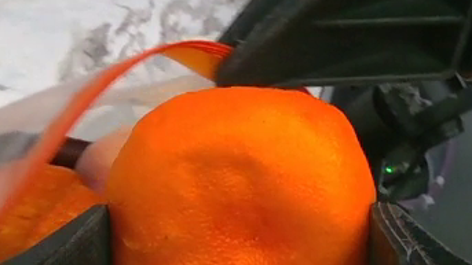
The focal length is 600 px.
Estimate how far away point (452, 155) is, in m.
0.669
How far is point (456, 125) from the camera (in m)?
0.491
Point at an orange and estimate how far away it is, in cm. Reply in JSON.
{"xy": [237, 183], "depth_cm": 13.4}
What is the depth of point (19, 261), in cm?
10.4
